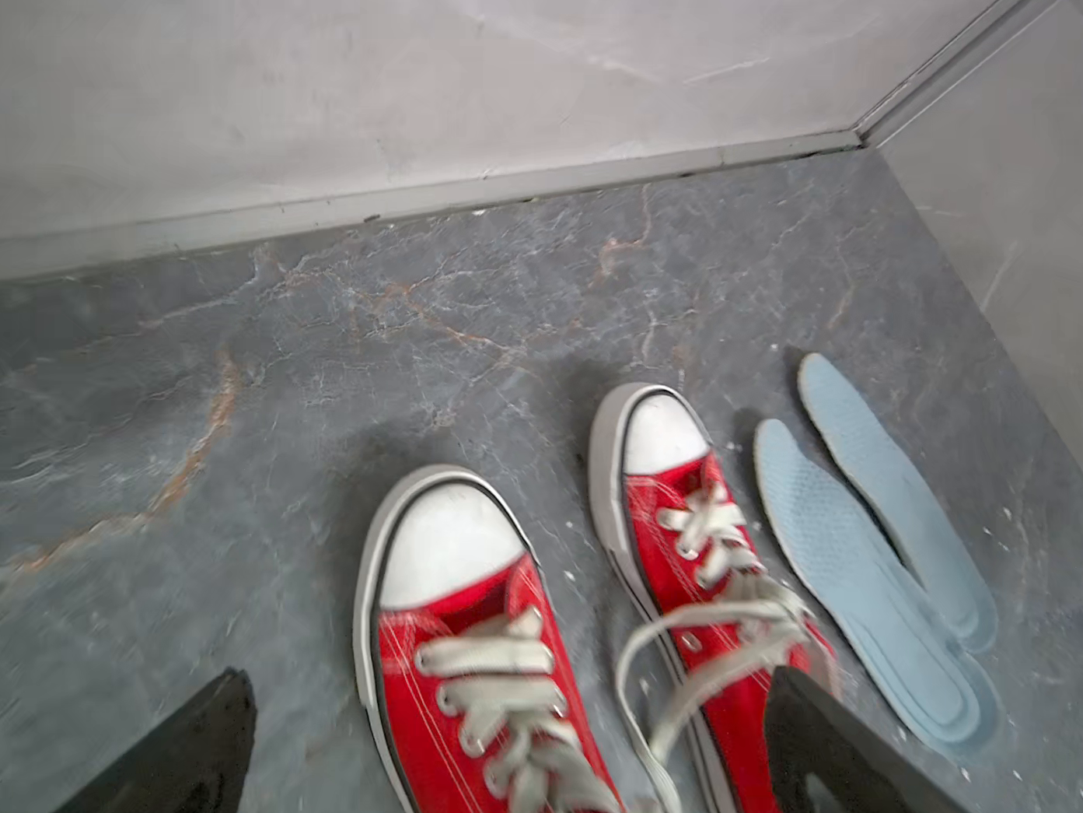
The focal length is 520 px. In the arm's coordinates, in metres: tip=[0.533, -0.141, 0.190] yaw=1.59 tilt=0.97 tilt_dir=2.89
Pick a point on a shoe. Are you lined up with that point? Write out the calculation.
Shoe: at (735, 627)
Going straight down, the gripper lands at: (385, 692)
Error right in the picture ~ 0.162 m
Error up in the picture ~ 0.025 m
Picture right, in the arm's axes = (cos(yaw), sin(yaw)) = (cos(1.59), sin(1.59)) = (-0.019, 1.000)
Picture up, in the arm's axes = (-sin(yaw), cos(yaw)) = (-1.000, -0.019)
Move = error right * picture right + error up * picture up = 0.162 * (-0.019, 1.000) + 0.025 * (-1.000, -0.019) = (-0.028, 0.162) m
Goal = tip + move = (0.533, -0.141) + (-0.028, 0.162) = (0.505, 0.021) m
Length of the move = sqrt((-0.028)**2 + 0.162**2) = 0.164 m
Lined up (within 0.02 m)? 0.164 >= 0.02, so no
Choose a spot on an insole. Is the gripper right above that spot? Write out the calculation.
Insole: at (937, 688)
Going straight down, the gripper lands at: (385, 692)
Error right in the picture ~ 0.386 m
Error up in the picture ~ -0.003 m
Picture right, in the arm's axes = (cos(yaw), sin(yaw)) = (cos(1.59), sin(1.59)) = (-0.019, 1.000)
Picture up, in the arm's axes = (-sin(yaw), cos(yaw)) = (-1.000, -0.019)
Move = error right * picture right + error up * picture up = 0.386 * (-0.019, 1.000) + (-0.003) * (-1.000, -0.019) = (-0.004, 0.386) m
Goal = tip + move = (0.533, -0.141) + (-0.004, 0.386) = (0.529, 0.245) m
Length of the move = sqrt((-0.004)**2 + 0.386**2) = 0.386 m
Lined up (within 0.02 m)? 0.386 >= 0.02, so no
